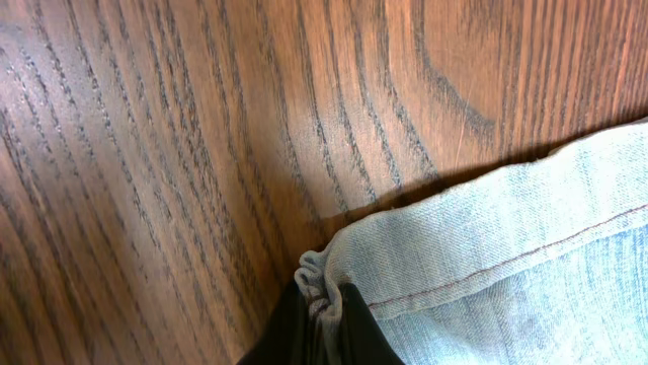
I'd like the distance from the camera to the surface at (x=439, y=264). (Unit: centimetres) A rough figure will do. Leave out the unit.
10
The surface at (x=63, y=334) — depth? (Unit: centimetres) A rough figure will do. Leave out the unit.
9
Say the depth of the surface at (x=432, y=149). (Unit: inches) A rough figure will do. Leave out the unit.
4
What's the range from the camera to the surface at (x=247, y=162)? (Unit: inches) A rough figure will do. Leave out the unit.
3
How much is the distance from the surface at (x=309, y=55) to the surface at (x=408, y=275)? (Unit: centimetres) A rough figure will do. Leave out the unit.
7
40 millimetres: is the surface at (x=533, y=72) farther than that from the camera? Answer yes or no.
Yes
